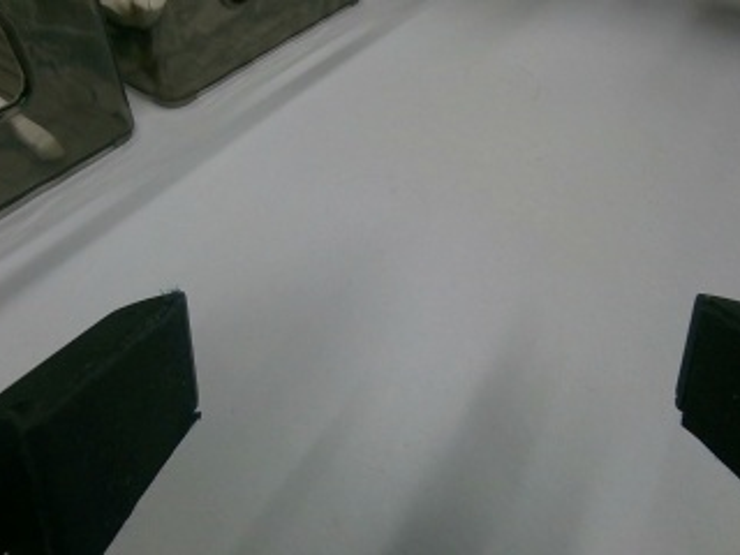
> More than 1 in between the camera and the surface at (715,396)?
Yep
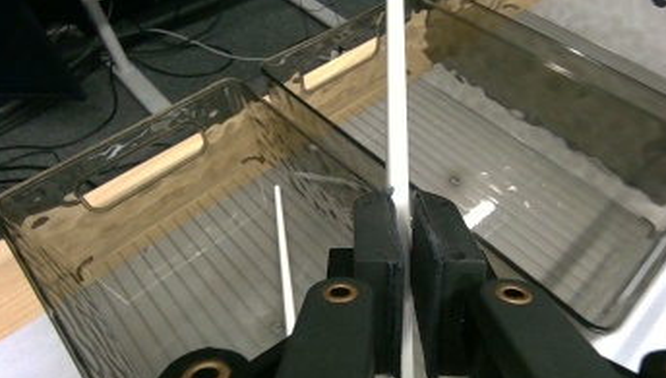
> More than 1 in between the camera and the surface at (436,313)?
Yep
